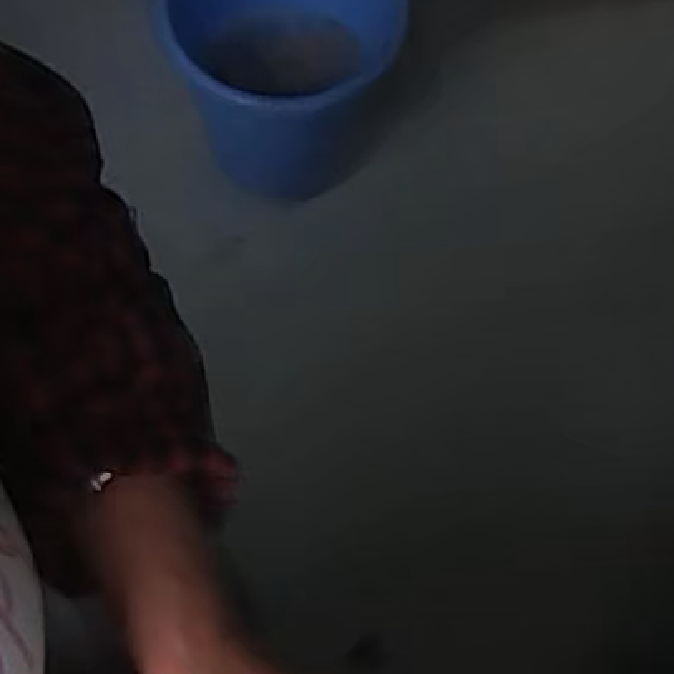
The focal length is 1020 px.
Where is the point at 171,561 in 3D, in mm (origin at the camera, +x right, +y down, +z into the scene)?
(-55, 74, 329)

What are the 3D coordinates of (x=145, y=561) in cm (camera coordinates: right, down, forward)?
(-6.3, 7.4, 32.8)

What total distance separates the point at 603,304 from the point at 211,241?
0.636m

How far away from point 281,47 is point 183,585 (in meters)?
1.182

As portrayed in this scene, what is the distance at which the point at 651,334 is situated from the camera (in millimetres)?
1626

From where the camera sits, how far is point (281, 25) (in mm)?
1400

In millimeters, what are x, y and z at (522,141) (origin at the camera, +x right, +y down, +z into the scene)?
(291, -299, 1652)

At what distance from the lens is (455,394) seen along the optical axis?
1.772 meters

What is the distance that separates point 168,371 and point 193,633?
0.300 ft

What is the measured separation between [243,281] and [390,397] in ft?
1.145

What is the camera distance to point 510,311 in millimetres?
1677

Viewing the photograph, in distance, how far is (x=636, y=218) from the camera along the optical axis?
1.667 metres

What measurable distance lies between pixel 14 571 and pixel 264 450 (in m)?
1.371

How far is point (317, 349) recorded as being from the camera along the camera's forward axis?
1.640 metres

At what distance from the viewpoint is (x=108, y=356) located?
348 mm

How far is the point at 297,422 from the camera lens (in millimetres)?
1619

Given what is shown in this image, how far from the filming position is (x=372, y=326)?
1674 millimetres
